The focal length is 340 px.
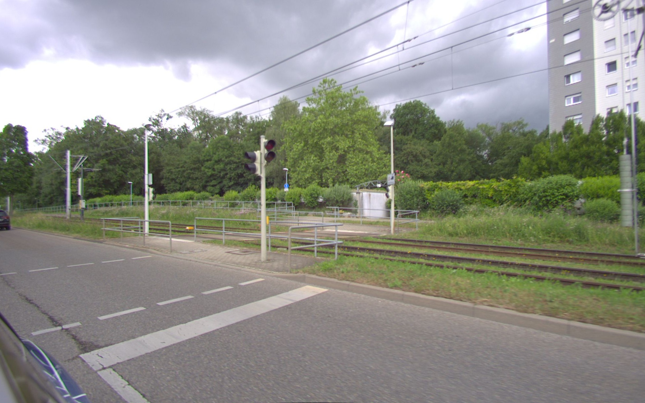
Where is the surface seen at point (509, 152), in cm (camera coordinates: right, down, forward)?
(4262, -1033, 7450)

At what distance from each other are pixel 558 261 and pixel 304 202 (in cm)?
2508

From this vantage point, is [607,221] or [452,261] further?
[607,221]

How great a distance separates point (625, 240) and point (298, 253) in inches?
424

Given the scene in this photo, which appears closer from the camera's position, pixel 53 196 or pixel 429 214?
pixel 429 214

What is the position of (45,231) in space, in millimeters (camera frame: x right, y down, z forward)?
(-17610, 1952, 21712)

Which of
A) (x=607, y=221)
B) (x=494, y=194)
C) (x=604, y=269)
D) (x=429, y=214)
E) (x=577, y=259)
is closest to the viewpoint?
(x=604, y=269)

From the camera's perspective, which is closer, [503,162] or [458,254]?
[458,254]

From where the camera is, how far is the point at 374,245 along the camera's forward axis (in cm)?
1307

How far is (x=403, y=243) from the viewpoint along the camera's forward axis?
13.9 m

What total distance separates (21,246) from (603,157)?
140ft

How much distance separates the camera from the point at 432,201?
21978 mm

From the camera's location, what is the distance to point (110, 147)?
215ft

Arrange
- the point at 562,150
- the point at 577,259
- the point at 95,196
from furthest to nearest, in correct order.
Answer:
the point at 95,196, the point at 562,150, the point at 577,259

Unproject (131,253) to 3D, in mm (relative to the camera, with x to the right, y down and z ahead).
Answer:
(-6240, 1743, 11273)

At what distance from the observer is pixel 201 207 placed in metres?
38.0

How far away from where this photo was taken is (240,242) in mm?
13753

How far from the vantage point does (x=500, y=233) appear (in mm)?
13399

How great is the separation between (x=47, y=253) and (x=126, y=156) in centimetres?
7319

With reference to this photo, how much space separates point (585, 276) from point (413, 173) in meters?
52.1

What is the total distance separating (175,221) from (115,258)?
21686 millimetres

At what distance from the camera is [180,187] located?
74.4 metres

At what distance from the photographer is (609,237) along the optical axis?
11.2 meters
